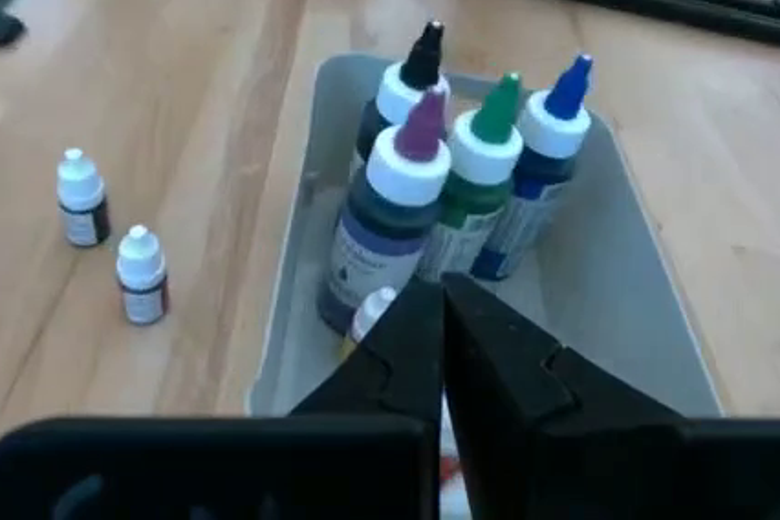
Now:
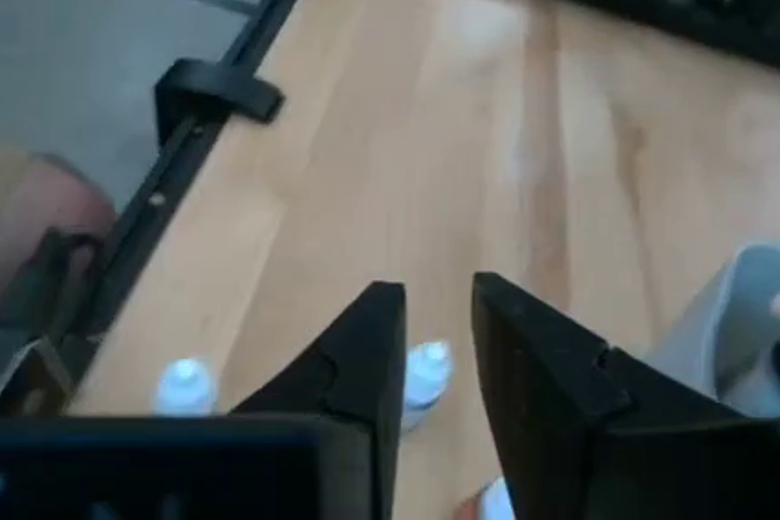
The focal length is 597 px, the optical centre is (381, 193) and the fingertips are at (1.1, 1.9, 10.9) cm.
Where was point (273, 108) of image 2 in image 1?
[12, 36]
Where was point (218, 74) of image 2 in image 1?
out of view
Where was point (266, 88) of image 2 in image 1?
[8, 22]
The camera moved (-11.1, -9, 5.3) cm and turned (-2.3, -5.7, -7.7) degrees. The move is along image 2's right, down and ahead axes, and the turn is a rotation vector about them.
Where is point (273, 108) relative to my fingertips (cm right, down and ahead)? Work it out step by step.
Same point in image 1: (12, 36)
Lens distortion: small
Without the rotation = (12, 36) rotated by (2.3, 5.7, 7.7) degrees = (110, -23)
Disparity in x = 110 - 273 = -163 px
Pixels from centre = 110 - 381 = -271 px
Depth = (focal length * move right - pixels from centre * move ahead) / disparity = (597 * (-11.1) - (-271) * 5.3) / (-163) = (-6626.7 - (-1436.3)) / (-163) = -5190.4 / (-163) = 31.8 cm
Right of the camera = (x - centre x) * depth / focal length = (273 - 381) * 31.8 / 597 = -5.8 cm
Down from the camera = (y - centre y) * depth / focal length = (108 - 193) * 31.8 / 597 = -4.5 cm
Offset = (right, down, depth) - fingertips = (-5.8, -4.5, 31.8) - (1.1, 1.9, 10.9) = (-6.9, -6.4, 20.9) cm
Would closing now pinch that exact spot? no
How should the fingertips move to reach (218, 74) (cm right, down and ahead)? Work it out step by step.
Same point in image 1: out of view, so can't triangulate
Depth ≈ 30.9 cm
Right of the camera = (x - centre x) * depth / focal length = (218 - 381) * 30.9 / 597 = -8.4 cm
Down from the camera = (y - centre y) * depth / focal length = (74 - 193) * 30.9 / 597 = -6.2 cm
Offset = (right, down, depth) - fingertips = (-8.4, -6.2, 30.9) - (1.1, 1.9, 10.9) = (-9.5, -8.1, 20.0) cm
Would closing now pinch that exact spot? no
